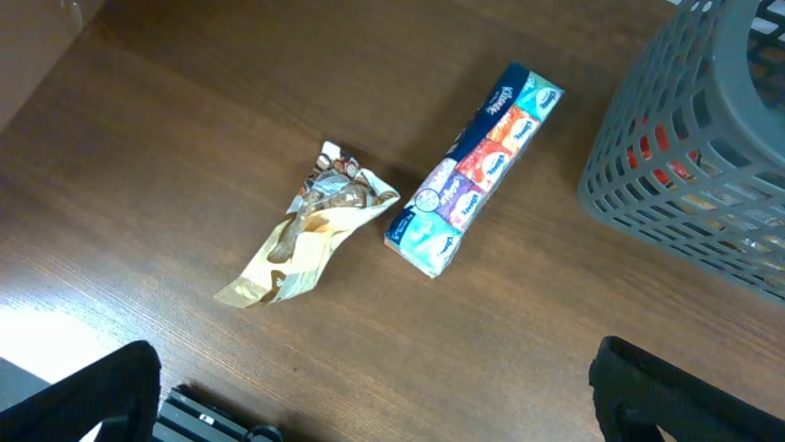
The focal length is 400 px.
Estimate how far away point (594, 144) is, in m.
0.52
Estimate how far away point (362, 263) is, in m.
0.47
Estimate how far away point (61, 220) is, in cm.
47.0
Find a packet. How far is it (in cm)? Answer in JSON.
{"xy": [345, 197], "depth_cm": 43.3}
